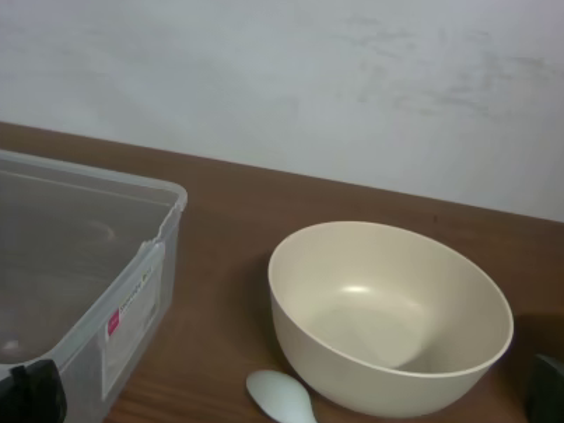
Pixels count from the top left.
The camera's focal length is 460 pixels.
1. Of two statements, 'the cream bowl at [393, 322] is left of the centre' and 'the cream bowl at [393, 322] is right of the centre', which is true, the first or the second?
The second
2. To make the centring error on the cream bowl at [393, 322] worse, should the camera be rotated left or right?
Left
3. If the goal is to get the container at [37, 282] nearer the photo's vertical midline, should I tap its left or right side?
Left
